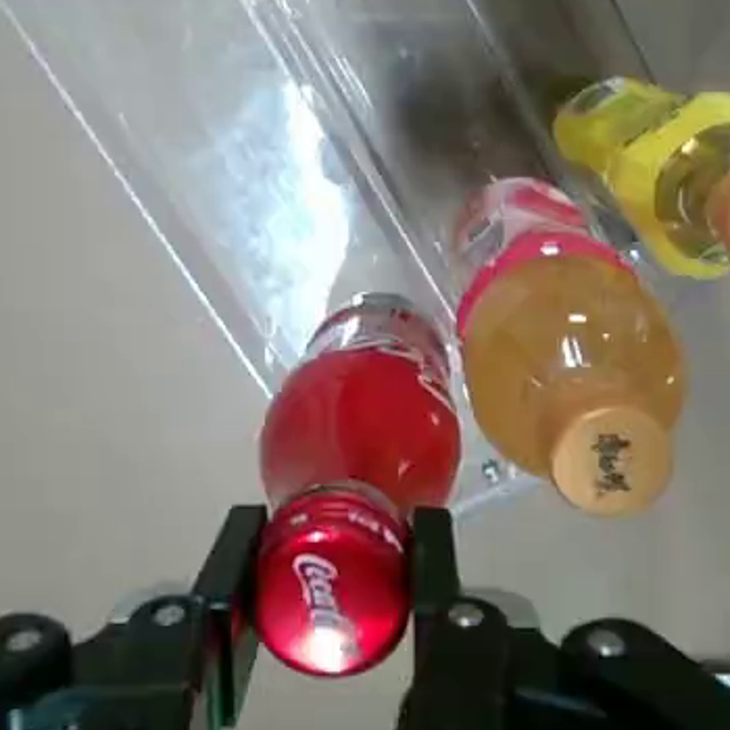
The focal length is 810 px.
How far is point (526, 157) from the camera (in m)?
0.463
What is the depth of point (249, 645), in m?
0.132
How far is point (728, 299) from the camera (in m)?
0.483
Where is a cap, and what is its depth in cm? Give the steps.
Pixel: (332, 578)
Edge pixels: (332, 489), (332, 674)
Size in pixels = 674 - 489 = 185 px
Real size ≈ 3.0 cm
Depth = focal length * real size / size in pixels = 810 * 3.0 / 185 = 13.1 cm
